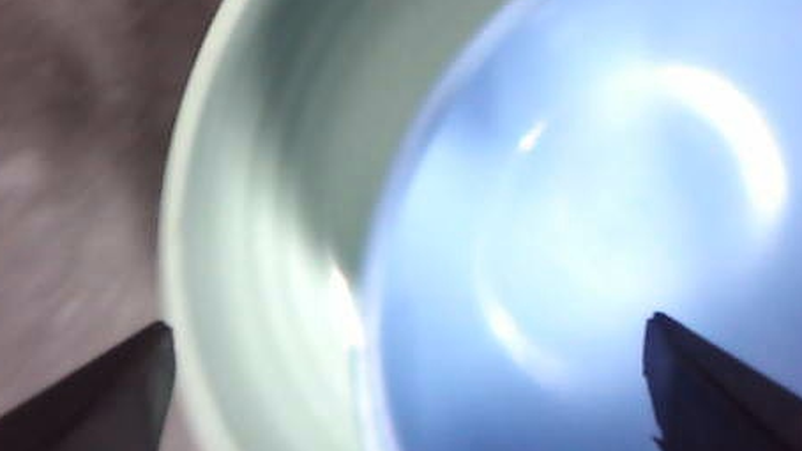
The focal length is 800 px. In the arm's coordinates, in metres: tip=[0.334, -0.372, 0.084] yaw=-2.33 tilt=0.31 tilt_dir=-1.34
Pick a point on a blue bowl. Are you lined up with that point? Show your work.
Blue bowl: at (666, 255)
Where the gripper would land: (399, 304)
Gap right in the image ≈ 0.068 m
Gap up in the image ≈ -0.002 m
Image right, in the arm's axes = (cos(yaw), sin(yaw)) = (cos(-2.33), sin(-2.33)) = (-0.688, -0.725)
Image up, in the arm's axes = (-sin(yaw), cos(yaw)) = (0.725, -0.688)
Move = gap right × image right + gap up × image up = 0.068 × (-0.688, -0.725) + (-0.002) × (0.725, -0.688) = (-0.048, -0.048) m
New position = tip + move = (0.334, -0.372) + (-0.048, -0.048) = (0.286, -0.420) m
Distance to move = √((-0.048)² + (-0.048)²) = 0.068 m
Lined up (within 0.02 m)? 0.068 ≥ 0.02, so no
